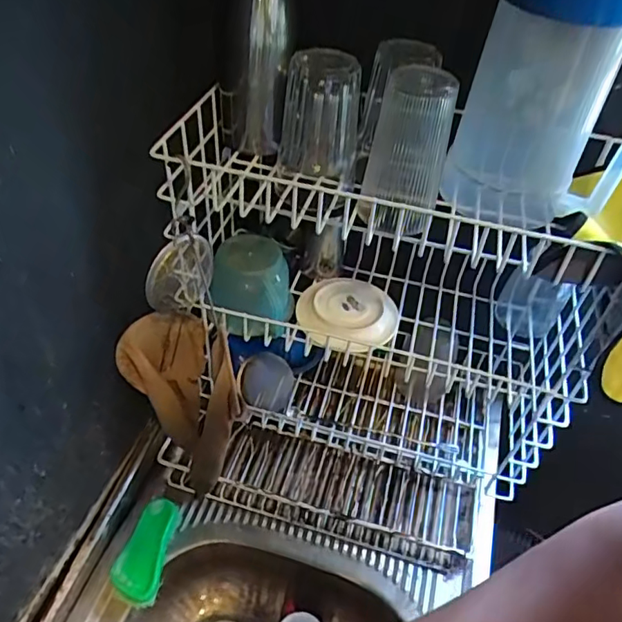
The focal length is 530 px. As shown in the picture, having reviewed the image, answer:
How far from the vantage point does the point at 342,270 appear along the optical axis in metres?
0.770

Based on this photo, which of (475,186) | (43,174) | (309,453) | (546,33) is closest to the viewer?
(43,174)

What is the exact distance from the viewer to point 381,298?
2.375ft

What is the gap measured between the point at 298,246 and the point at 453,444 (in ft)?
1.252

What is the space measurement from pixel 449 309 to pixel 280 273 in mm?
271

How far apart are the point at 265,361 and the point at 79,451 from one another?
1.006ft

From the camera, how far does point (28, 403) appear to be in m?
0.488

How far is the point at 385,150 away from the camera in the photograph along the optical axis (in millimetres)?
573

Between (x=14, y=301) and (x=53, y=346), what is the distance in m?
0.075

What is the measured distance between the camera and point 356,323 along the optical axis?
0.681 m

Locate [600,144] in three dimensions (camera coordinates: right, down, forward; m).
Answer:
(0.326, -0.188, 0.602)

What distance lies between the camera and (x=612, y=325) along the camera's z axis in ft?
1.680

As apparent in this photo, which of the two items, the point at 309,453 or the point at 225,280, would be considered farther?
the point at 309,453

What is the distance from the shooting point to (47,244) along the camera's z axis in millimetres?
452

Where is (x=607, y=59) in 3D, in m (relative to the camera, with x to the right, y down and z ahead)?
(0.257, -0.217, 0.463)

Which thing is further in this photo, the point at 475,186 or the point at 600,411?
the point at 600,411

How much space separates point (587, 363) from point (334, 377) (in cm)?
40.3

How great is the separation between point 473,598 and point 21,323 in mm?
428

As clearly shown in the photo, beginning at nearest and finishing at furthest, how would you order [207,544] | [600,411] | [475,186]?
1. [475,186]
2. [207,544]
3. [600,411]

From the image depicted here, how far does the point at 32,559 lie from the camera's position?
0.561m

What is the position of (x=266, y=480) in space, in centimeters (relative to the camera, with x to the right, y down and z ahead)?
(-6.3, 24.1, 76.1)

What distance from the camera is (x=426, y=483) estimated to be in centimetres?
77.3
